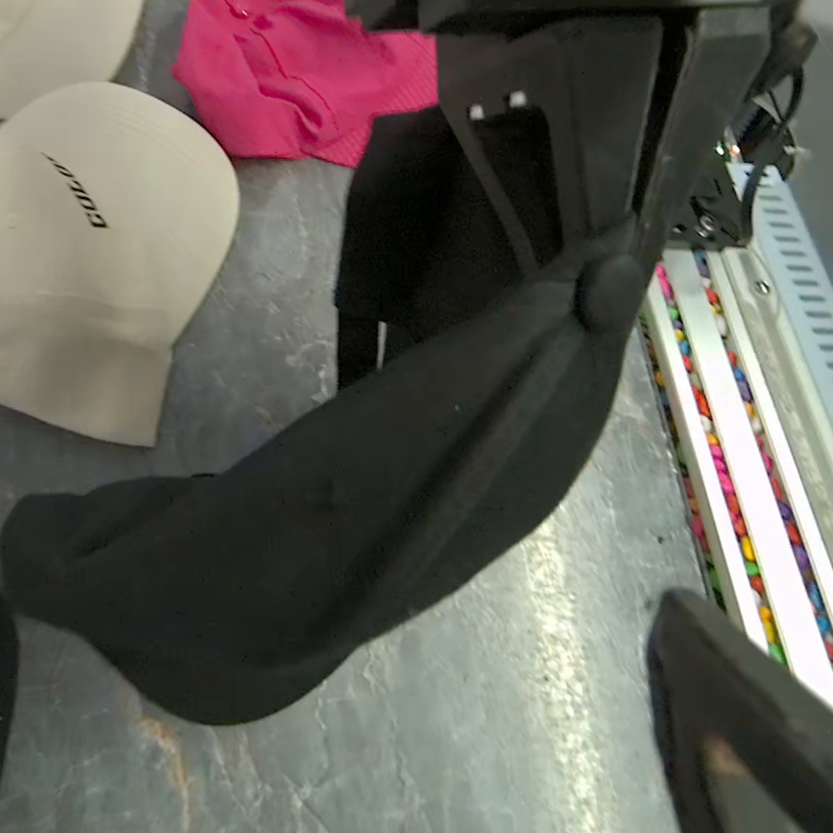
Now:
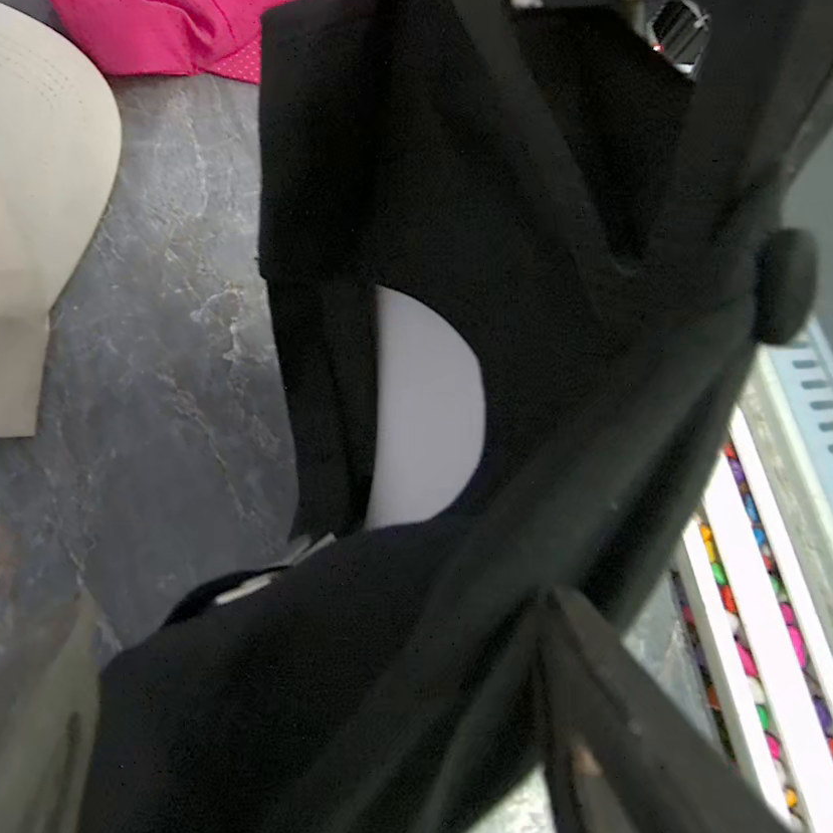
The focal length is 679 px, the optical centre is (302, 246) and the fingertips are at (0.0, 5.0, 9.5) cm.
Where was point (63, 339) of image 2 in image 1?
[182, 370]
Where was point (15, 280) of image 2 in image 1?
[149, 317]
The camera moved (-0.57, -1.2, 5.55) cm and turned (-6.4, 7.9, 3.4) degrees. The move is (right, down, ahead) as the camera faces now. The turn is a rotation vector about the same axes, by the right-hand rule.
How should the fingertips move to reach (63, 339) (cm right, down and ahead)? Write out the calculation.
Match in image 1: (182, 370)
Lens distortion: small, but non-square pixels can throw off triangulation
Depth: about 31.5 cm
Right of the camera: about -11.1 cm
Down from the camera: about 4.0 cm
Offset = (right, down, depth) - fingertips = (-11.1, 4.0, 31.5) - (0.0, 5.0, 9.5) = (-11.1, -1.0, 22.0) cm
Between the fingers? no
